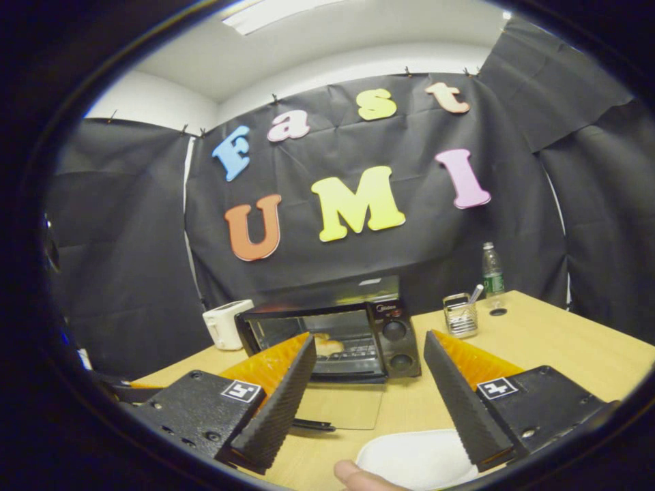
<question>How far into the scene is the point at (203, 200), counting from the camera? Answer in centimeters.</question>
<answer>114.1</answer>
<question>What's the difference between how far the point at (311, 192) is and how far the point at (340, 307) is from the camera? Answer in centimeters.</question>
<answer>61.2</answer>
<question>What's the distance from my viewpoint to the point at (426, 102)? Answer in centimeters.</question>
<answer>82.6</answer>
<question>Give me the depth of the point at (278, 393). Answer in centimeters.</question>
<answer>7.6</answer>
<question>Along the viewing direction, how far away is the point at (443, 201)? Answer in centimeters.</question>
<answer>77.1</answer>
<question>Depth reading at the point at (280, 394)? Answer in centimeters.</question>
<answer>7.6</answer>
<question>Report the point-to-point distance between the point at (203, 200) and the point at (278, 393). Answer in centimeters.</question>
<answer>134.3</answer>
